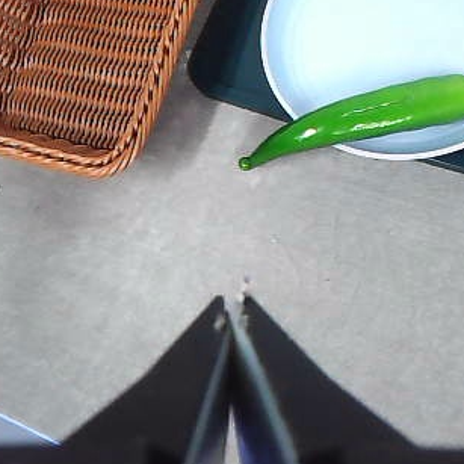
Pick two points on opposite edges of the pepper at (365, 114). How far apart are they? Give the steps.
Actual span ≈ 2.9 cm
Edges: (361, 93), (371, 138)
Span in the image = √((371 − 361)² + (138 − 93)²) = 46 px
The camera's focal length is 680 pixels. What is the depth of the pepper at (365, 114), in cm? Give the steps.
Depth = focal length × actual span ÷ span in the image = 680 × 2.9 ÷ 46 = 42.9 cm
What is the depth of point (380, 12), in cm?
48.5
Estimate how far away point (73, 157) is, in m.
0.455
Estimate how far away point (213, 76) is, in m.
0.515
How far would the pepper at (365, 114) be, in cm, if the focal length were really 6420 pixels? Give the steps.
Depth = focal length × actual span ÷ span in the image = 6420 × 2.9 ÷ 46 = 404.7 cm
